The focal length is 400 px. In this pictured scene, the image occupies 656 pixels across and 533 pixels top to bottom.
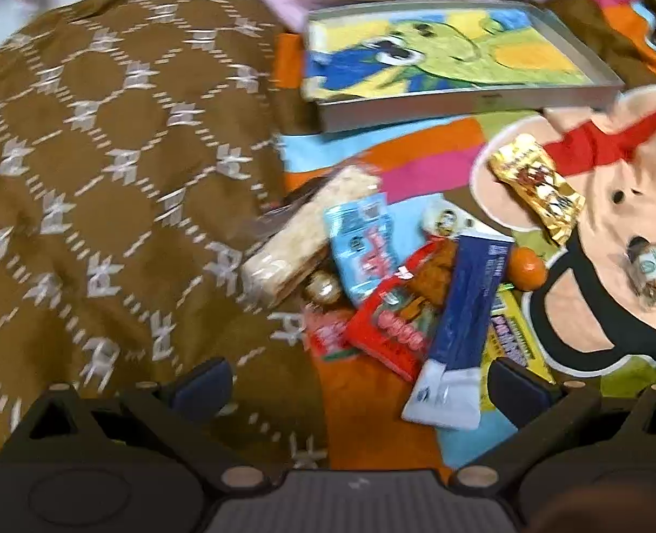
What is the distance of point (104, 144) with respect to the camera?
29.9 cm

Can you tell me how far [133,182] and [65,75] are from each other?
0.15 metres

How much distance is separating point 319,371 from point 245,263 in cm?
8.3

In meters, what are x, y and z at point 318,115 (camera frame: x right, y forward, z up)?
(-0.012, 0.409, 0.161)

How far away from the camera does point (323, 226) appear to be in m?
0.27

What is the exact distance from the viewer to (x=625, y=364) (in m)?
0.21

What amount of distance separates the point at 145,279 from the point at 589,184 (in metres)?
0.40

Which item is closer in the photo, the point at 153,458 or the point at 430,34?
the point at 153,458

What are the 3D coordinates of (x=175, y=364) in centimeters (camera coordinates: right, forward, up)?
(-9.9, 24.1, -6.3)

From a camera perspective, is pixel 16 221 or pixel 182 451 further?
pixel 16 221

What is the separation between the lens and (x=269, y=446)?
214mm

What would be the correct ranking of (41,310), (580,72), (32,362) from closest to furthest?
(32,362) < (41,310) < (580,72)

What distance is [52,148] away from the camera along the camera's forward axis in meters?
0.28

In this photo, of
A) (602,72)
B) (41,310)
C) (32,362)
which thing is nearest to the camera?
(32,362)

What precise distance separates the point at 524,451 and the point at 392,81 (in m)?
0.42

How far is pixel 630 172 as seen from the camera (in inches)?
12.63

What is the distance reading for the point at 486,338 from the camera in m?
0.25

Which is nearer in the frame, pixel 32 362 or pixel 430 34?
pixel 32 362

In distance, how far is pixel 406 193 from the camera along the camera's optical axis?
0.33 m

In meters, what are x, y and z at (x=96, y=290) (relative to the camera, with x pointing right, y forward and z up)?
(-0.173, 0.264, -0.018)

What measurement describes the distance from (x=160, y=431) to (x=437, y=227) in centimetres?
28.0

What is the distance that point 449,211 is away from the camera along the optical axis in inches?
12.73

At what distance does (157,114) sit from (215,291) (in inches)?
7.39
